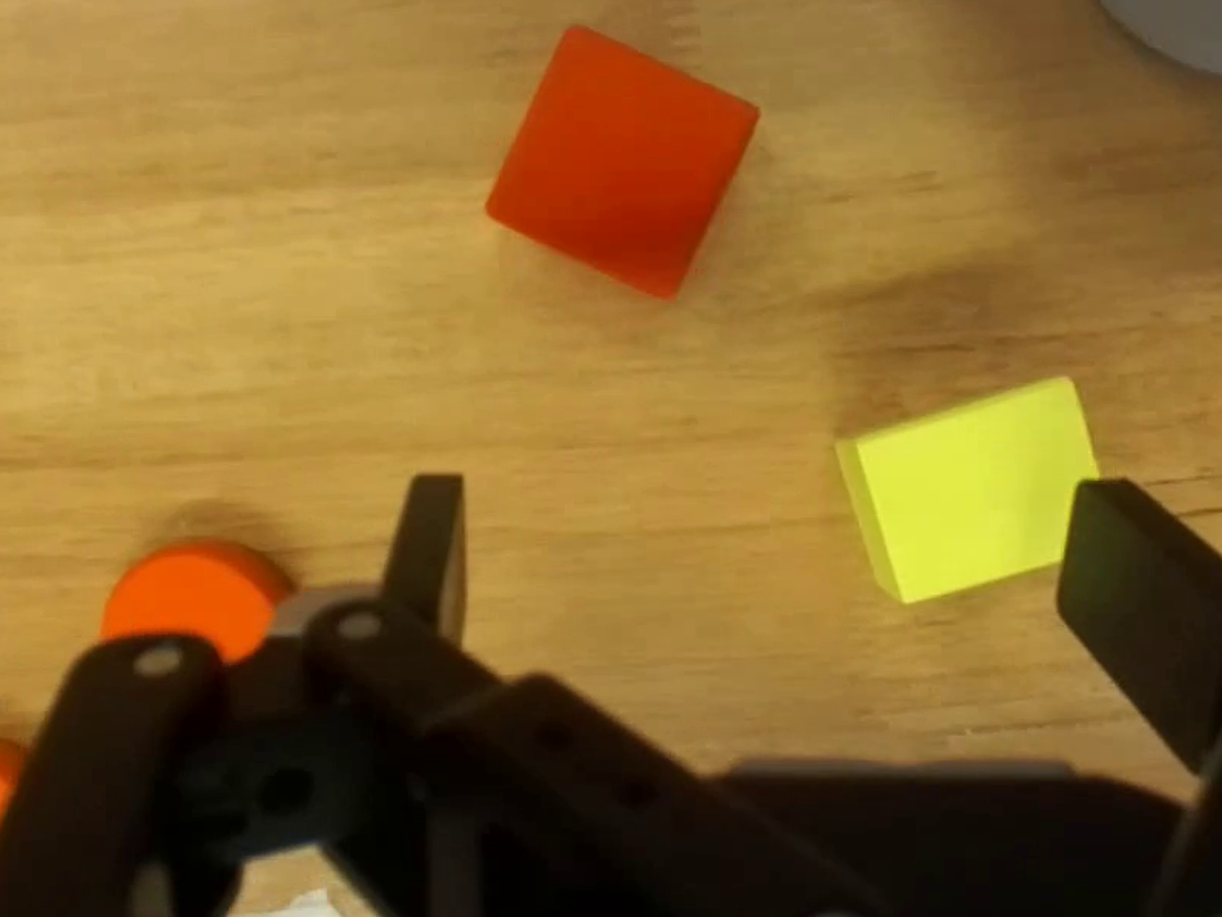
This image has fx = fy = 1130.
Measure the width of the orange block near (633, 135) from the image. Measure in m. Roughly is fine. approx. 0.03m
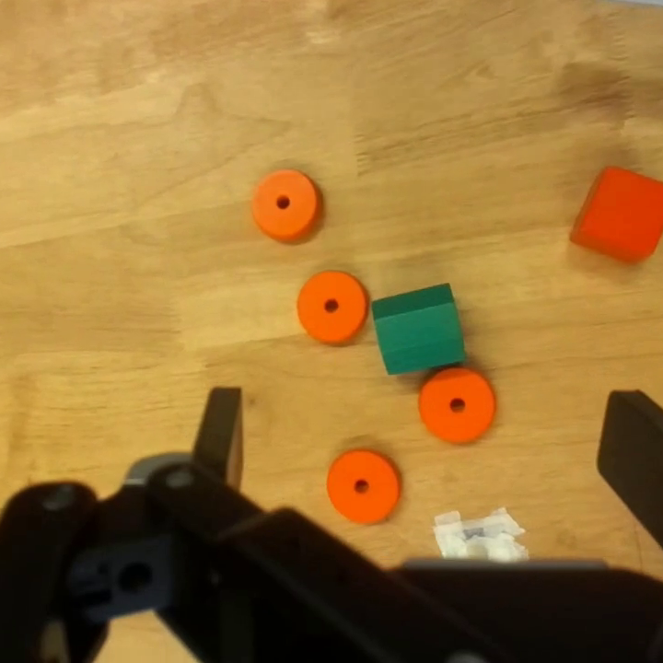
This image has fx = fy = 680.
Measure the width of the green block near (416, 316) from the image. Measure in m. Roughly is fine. approx. 0.04m
